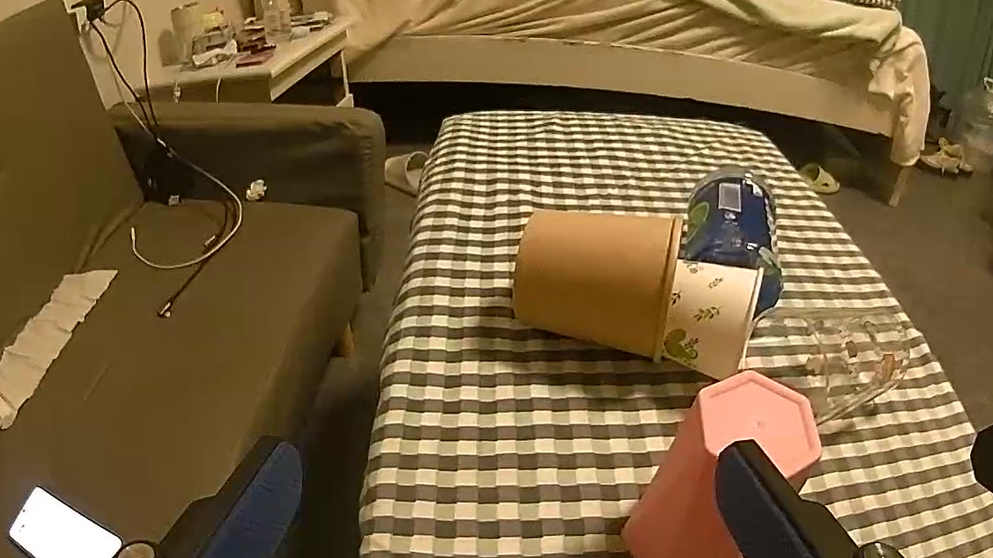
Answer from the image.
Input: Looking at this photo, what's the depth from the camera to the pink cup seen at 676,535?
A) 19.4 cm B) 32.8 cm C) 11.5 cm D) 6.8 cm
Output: A) 19.4 cm
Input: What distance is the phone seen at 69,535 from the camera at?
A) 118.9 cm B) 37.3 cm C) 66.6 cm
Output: B) 37.3 cm
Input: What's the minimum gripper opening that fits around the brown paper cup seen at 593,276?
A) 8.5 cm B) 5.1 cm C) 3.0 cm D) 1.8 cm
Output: A) 8.5 cm
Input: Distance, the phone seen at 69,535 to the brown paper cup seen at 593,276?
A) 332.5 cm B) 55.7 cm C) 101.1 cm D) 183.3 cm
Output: B) 55.7 cm
